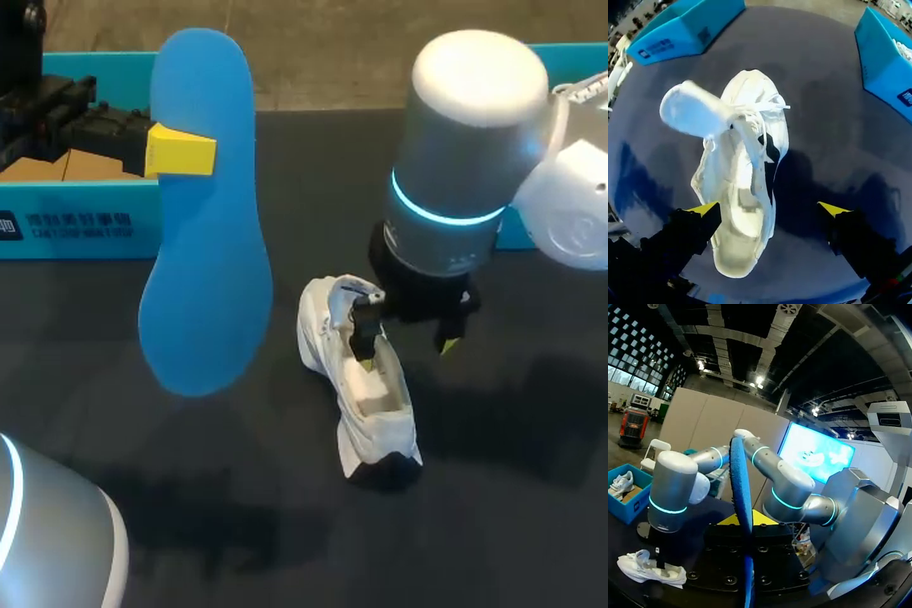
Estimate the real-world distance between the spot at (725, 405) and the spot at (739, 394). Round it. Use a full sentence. Between the spot at (725, 405) and the spot at (739, 394), the distance is 510 centimetres.
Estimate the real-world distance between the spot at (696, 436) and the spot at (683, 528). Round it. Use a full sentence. Between the spot at (696, 436) and the spot at (683, 528), the distance is 202 centimetres.
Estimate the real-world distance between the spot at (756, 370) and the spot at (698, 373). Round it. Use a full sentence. Between the spot at (756, 370) and the spot at (698, 373), the distance is 378 centimetres.
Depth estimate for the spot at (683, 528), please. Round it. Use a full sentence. Looking through the camera, the spot at (683, 528) is about 59 centimetres away.
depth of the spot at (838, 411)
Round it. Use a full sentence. The spot at (838, 411) has a depth from the camera of 573 centimetres.
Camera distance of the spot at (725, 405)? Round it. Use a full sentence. Judging by eye, the spot at (725, 405) is 225 centimetres from the camera.
